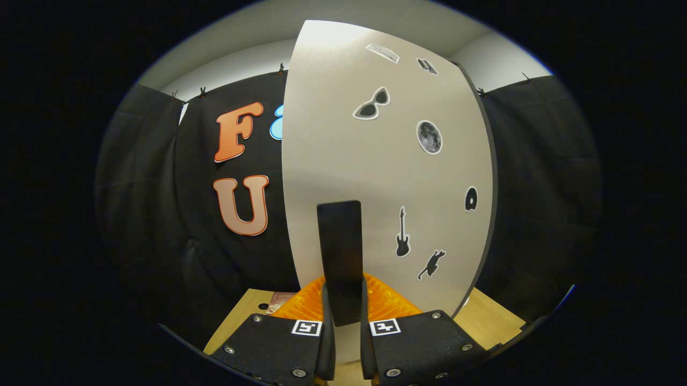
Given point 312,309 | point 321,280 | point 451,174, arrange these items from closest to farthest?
point 312,309
point 321,280
point 451,174

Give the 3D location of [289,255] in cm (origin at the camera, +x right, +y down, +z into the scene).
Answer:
(-26.6, 32.1, 75.9)

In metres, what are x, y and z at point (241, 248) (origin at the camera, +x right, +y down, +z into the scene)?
(-0.534, 0.302, 0.737)

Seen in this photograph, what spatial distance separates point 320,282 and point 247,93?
3.212 feet

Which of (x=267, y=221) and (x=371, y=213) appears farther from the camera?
(x=267, y=221)

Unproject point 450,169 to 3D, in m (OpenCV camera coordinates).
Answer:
(0.125, -0.037, 0.174)

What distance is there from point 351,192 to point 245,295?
3.357 ft

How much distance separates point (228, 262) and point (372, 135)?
1.024m

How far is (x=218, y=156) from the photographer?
2.162ft

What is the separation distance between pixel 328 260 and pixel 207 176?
0.894 meters

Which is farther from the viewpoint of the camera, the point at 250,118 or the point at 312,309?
the point at 250,118

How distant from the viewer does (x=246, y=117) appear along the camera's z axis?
0.646 metres

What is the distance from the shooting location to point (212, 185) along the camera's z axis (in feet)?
2.216

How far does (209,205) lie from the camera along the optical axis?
68.9cm

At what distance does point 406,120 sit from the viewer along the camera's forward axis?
15.3cm

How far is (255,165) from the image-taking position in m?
0.677

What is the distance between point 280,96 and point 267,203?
58.0 cm

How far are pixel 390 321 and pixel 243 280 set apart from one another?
3.457ft

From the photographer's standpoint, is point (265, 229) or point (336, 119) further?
point (265, 229)

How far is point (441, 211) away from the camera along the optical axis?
180mm

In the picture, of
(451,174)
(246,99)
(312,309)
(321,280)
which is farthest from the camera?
(246,99)

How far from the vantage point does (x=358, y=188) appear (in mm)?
151

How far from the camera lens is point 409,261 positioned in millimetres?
178
